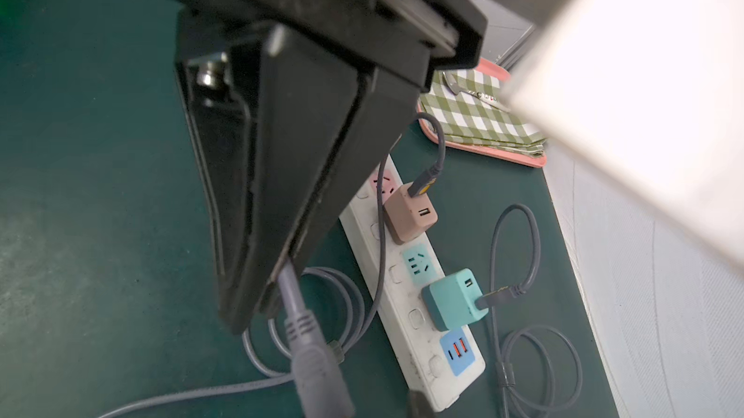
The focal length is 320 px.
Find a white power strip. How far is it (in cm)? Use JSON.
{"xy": [442, 363], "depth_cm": 29.3}
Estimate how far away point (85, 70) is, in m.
0.253
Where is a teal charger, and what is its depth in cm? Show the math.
Pixel: (452, 295)
Opposite edges: (429, 312), (480, 290)
Apparent size = √((480 − 429)² + (312 − 290)²) = 56 px
Physical size ≈ 4.9 cm
Depth = focal length × physical size ÷ apparent size = 320 × 4.9 ÷ 56 = 28.0 cm
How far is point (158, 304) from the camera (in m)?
0.221
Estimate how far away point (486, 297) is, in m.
0.262
